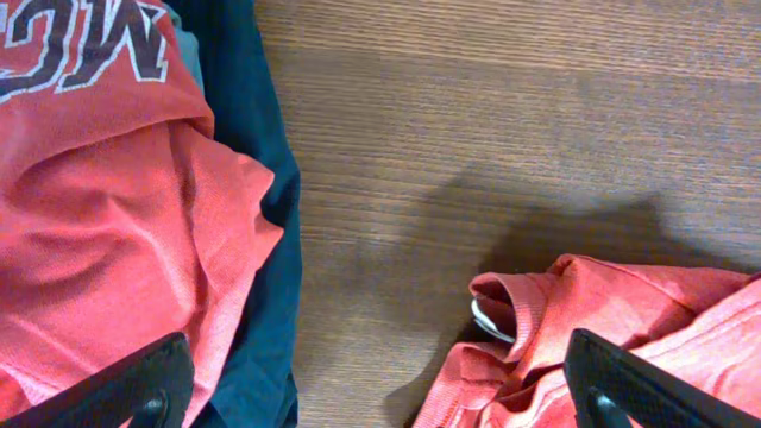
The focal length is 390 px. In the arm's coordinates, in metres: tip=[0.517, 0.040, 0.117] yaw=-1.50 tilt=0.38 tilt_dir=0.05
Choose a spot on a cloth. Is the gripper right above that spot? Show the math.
Cloth: pixel (678, 314)
Going straight down, the gripper lands at: (378, 258)
Error right in the picture ≈ 0.145 m
Error up in the picture ≈ -0.020 m
Picture right, in the arm's axes = (cos(yaw), sin(yaw)) = (cos(-1.50), sin(-1.50)) = (0.071, -0.997)
Picture up, in the arm's axes = (-sin(yaw), cos(yaw)) = (0.997, 0.071)
Move = error right · picture right + error up · picture up = 0.145 · (0.071, -0.997) + (-0.020) · (0.997, 0.071) = (-0.010, -0.146) m
Goal = tip + move = (0.517, 0.040) + (-0.010, -0.146) = (0.507, -0.106) m
Distance to move = √((-0.010)² + (-0.146)²) = 0.146 m
Lined up (within 0.02 m)? 0.146 ≥ 0.02, so no
